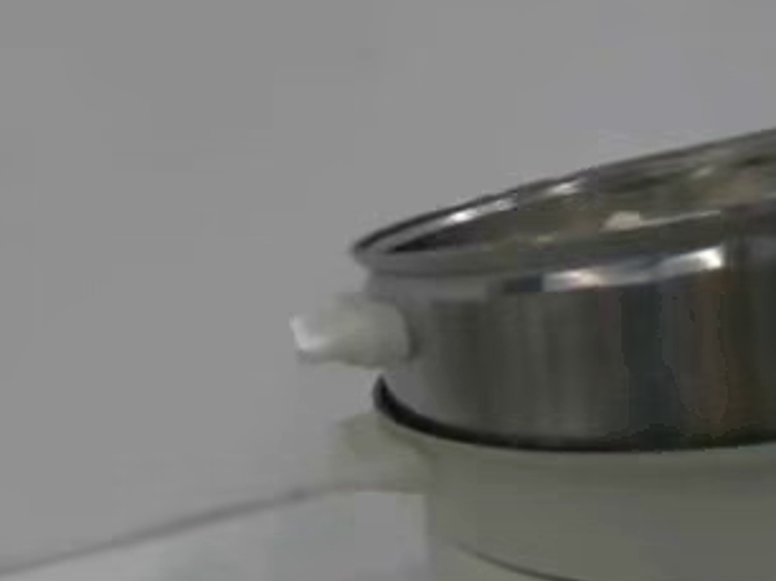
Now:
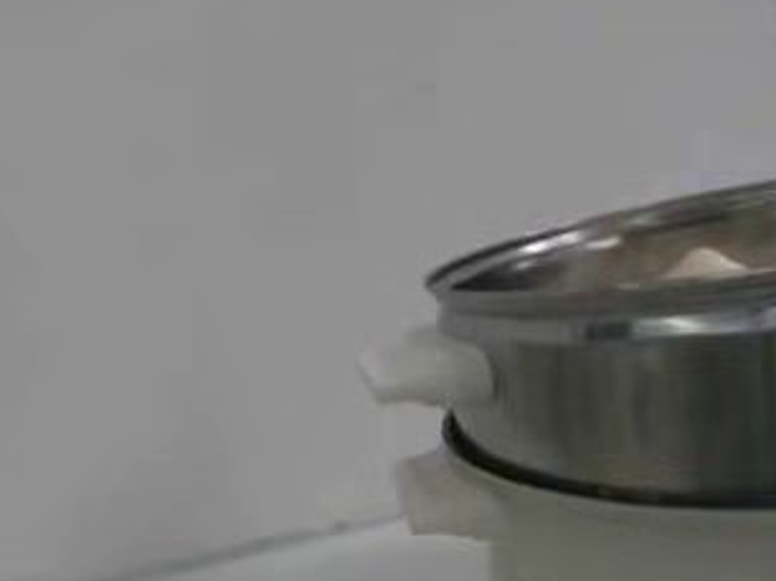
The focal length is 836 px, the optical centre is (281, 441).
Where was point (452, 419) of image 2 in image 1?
[382, 383]
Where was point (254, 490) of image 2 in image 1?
[208, 462]
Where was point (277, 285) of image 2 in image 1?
[226, 258]
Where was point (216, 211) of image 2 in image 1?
[163, 185]
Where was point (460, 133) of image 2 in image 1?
[403, 105]
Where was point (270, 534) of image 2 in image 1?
[224, 505]
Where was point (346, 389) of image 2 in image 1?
[296, 360]
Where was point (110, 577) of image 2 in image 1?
[66, 551]
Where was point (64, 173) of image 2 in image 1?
[10, 148]
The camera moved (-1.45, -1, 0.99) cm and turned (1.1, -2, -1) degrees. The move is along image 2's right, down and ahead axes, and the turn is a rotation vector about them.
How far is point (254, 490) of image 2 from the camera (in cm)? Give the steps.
In image 1: (208, 462)
Lens distortion: small
Without the rotation = (208, 462) rotated by (-1.1, 2, 1) degrees = (237, 477)
Disparity in x = 237 - 254 = -17 px
Pixels from centre = 237 - 281 = -44 px
Depth = (focal length * move right - pixels from centre * move ahead) / disparity = (836 * (-1.45) - (-44) * 0.99) / (-17) = (-1212.2 - (-43.56)) / (-17) = -1168.64 / (-17) = 68.7 cm
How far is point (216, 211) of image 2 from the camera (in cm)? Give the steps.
In image 1: (163, 185)
Lens distortion: small
Without the rotation = (163, 185) rotated by (-1.1, 2, 1) degrees = (198, 202)
Disparity in x = 198 - 216 = -18 px
Pixels from centre = 198 - 281 = -83 px
Depth = (focal length * move right - pixels from centre * move ahead) / disparity = (836 * (-1.45) - (-83) * 0.99) / (-18) = (-1212.2 - (-82.17)) / (-18) = -1130.03 / (-18) = 62.8 cm
